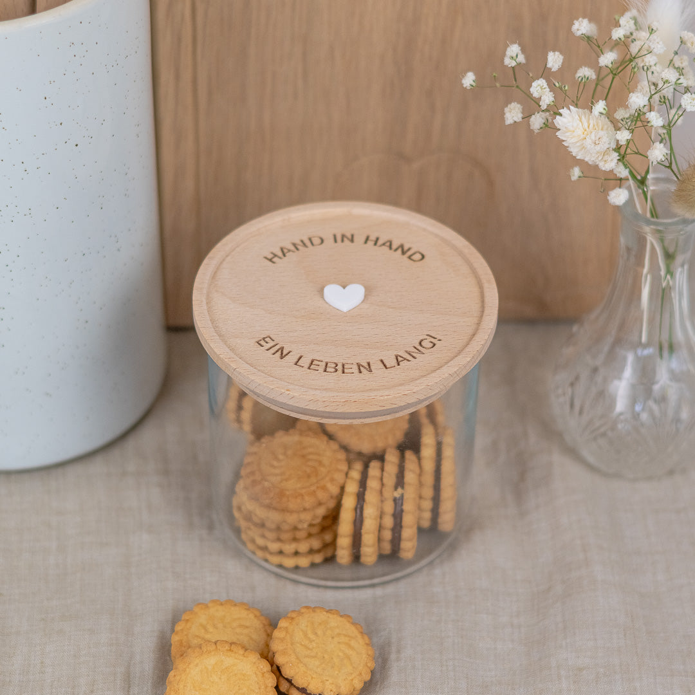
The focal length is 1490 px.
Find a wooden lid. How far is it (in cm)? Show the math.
Position in the image: (360, 340)
Opposite edges: (193, 306), (495, 313)
Apparent size = √((495 − 193)² + (313 − 306)²) = 302 px
Actual size ≈ 11.6 cm
Distance from the camera = focal length × actual size ÷ apparent size = 1490 × 11.6 ÷ 302 = 57.2 cm
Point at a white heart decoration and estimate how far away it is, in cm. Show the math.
Position in the image: (344, 296)
Opposite edges: (323, 296), (363, 296)
Apparent size = 363 − 323 = 40 px
Actual size ≈ 1.6 cm
Distance from the camera = focal length × actual size ÷ apparent size = 1490 × 1.6 ÷ 40 = 59.6 cm
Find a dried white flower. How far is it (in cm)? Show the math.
Position in the image: (588, 137)
Opposite edges: (560, 111), (616, 163)
Apparent size = √((616 − 560)² + (163 − 111)²) = 76 px
Actual size ≈ 2.8 cm
Distance from the camera = focal length × actual size ÷ apparent size = 1490 × 2.8 ÷ 76 = 54.9 cm
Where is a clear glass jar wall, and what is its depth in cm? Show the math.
Position in the image: (342, 484)
Opposite edges: (213, 482), (469, 488)
Apparent size = √((469 − 213)² + (488 − 482)²) = 256 px
Actual size ≈ 10.3 cm
Distance from the camera = focal length × actual size ÷ apparent size = 1490 × 10.3 ÷ 256 = 59.9 cm
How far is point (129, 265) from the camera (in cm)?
60.9
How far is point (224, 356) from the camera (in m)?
0.547
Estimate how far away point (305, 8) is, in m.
0.625
